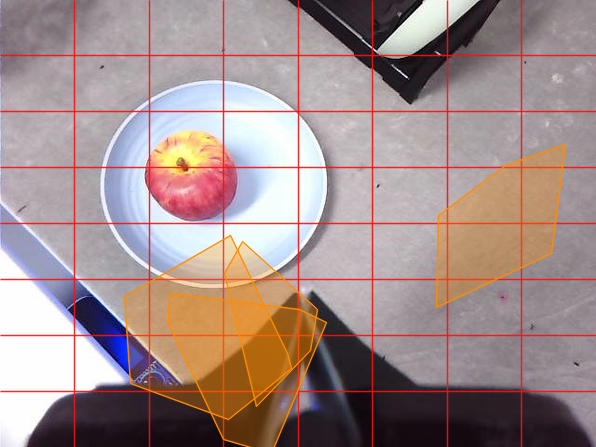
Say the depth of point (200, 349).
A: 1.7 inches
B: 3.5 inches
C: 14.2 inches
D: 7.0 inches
C
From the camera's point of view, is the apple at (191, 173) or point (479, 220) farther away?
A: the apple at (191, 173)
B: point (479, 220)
B
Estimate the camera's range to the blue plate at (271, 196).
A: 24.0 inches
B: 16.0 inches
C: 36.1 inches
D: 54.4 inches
B
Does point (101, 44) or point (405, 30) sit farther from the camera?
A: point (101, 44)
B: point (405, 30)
A
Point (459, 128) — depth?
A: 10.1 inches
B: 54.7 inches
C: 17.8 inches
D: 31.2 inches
C
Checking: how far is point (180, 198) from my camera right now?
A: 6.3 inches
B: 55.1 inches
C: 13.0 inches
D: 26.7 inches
C
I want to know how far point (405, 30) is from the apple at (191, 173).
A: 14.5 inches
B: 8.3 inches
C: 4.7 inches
B
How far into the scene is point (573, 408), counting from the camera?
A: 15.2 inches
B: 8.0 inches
A
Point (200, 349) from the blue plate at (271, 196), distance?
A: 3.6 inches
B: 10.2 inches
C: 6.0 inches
C
